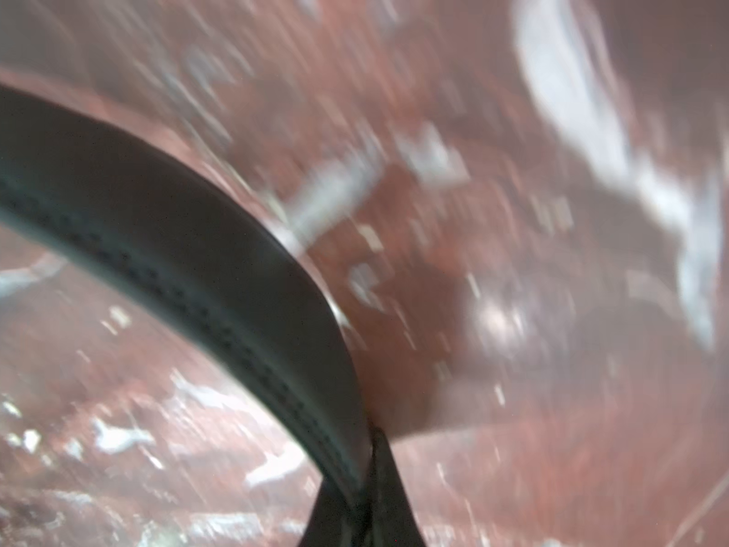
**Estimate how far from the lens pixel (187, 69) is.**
0.066 m

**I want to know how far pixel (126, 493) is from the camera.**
0.124 m

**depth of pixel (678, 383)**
0.083 m

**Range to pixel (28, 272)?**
0.089 m

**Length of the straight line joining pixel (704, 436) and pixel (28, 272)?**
0.199 m

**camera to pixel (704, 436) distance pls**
0.088 m

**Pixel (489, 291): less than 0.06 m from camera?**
no

